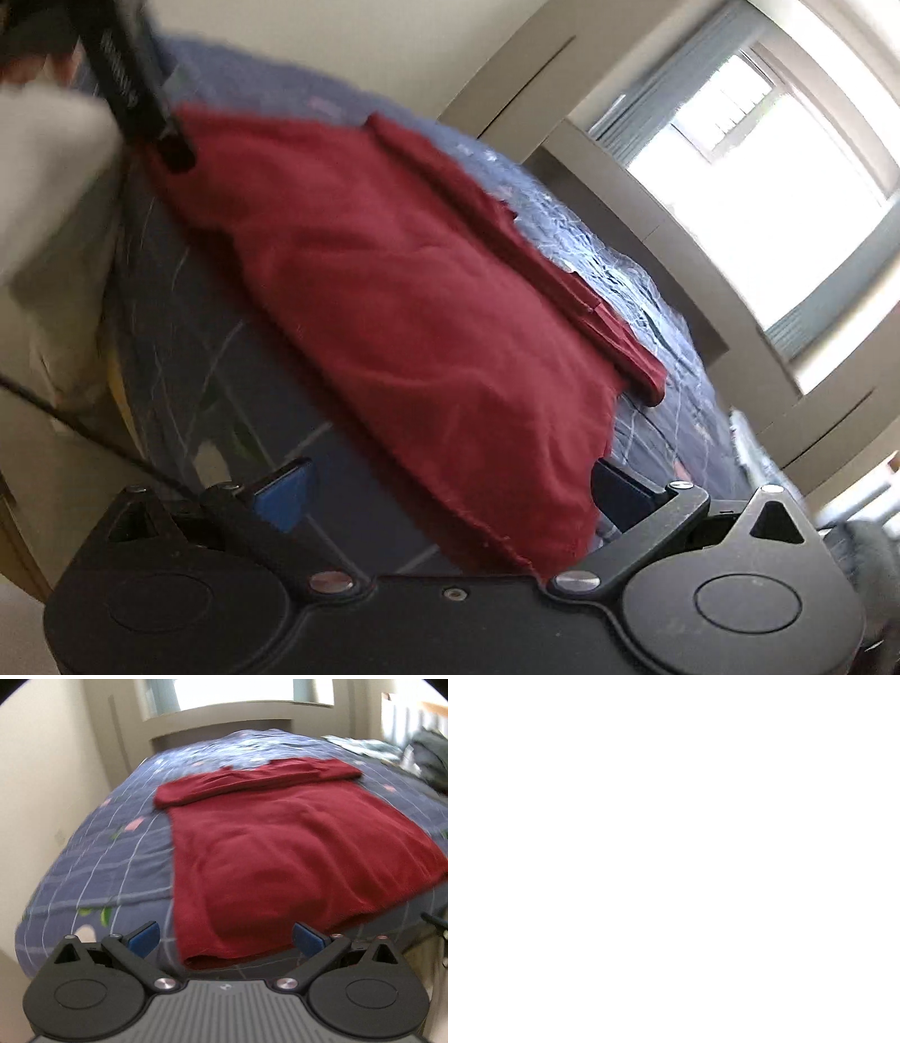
- The blue patterned bedspread at (106, 853) and the dark red garment at (280, 853): which of them is farther from the lens?
- The blue patterned bedspread is more distant.
- The spot at (231, 763) and the blue checked bedspread at (92, 858): which of them is farther from the lens?
- The spot at (231, 763) is more distant.
- The spot at (188, 717) and the spot at (146, 783): which of them is farther from the lens?
- The spot at (188, 717) is more distant.
- The spot at (175, 782) and the spot at (325, 938): which of them is farther from the lens?
- The spot at (175, 782) is more distant.
- The spot at (170, 966) and the spot at (199, 770): which of them is farther from the lens?
- The spot at (199, 770) is more distant.
- Calculate the distance from the blue patterned bedspread at (106, 853) to the dark red garment at (280, 853).
- ~11.0 inches
